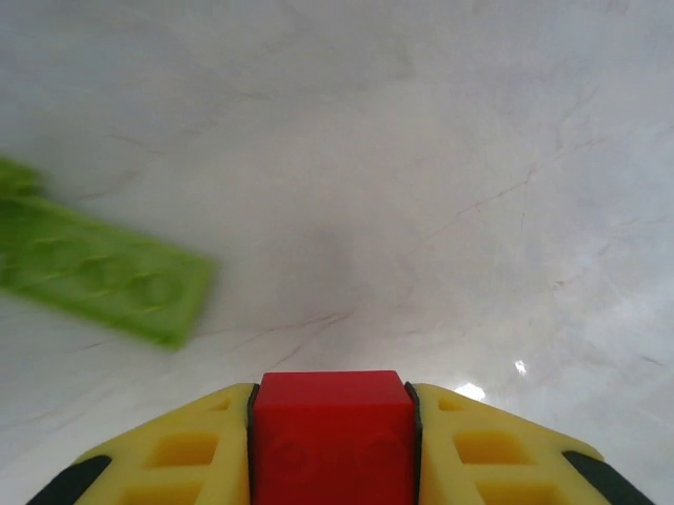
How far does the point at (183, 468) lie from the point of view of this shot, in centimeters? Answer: 5.8 cm
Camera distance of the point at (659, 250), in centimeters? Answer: 15.2 cm
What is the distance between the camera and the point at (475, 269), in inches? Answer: 5.8 in
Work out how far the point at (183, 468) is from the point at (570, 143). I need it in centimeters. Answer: 16.0 cm
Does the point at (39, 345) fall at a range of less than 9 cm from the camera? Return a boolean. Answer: false
